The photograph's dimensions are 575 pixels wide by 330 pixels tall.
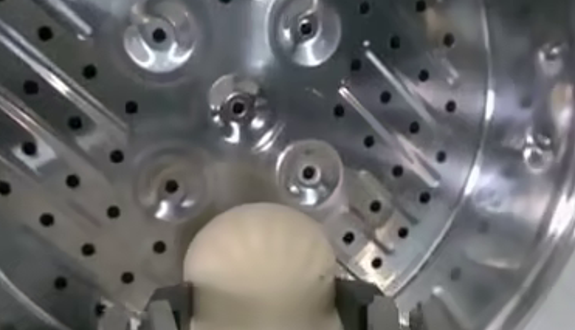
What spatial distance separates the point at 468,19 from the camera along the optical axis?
27.8 centimetres

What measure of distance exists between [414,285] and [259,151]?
120 millimetres

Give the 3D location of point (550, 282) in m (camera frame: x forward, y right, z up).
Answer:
(0.234, 0.117, -0.053)

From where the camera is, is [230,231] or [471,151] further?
[471,151]

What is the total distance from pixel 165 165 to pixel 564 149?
19.0 centimetres

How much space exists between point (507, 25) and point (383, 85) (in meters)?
0.068

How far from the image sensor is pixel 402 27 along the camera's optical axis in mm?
271

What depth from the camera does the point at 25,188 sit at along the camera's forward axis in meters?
0.233

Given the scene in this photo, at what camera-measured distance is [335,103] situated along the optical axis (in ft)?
0.885

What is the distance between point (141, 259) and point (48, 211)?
5.1 cm

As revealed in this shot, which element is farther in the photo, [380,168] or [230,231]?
[380,168]

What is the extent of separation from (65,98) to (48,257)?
78 mm

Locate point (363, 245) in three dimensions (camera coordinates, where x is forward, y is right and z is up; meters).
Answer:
(0.292, 0.042, -0.046)

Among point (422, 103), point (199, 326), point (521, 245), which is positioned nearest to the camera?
point (199, 326)

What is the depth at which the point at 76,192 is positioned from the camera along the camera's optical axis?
9.48 inches

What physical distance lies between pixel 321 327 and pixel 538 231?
0.367 feet

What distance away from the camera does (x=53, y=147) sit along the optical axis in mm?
234

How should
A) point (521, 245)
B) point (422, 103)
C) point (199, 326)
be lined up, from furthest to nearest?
point (422, 103), point (521, 245), point (199, 326)

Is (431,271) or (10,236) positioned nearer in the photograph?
(10,236)

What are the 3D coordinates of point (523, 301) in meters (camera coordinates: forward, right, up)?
(0.233, 0.105, -0.061)

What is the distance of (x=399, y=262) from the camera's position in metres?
0.299

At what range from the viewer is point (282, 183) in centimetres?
26.9

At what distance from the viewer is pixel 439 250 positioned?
0.978 ft
